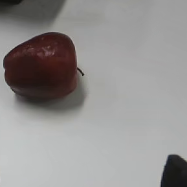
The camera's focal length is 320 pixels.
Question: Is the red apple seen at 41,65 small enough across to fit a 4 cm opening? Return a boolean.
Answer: false

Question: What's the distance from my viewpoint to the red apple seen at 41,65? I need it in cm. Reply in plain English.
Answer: I'd estimate 32.1 cm.

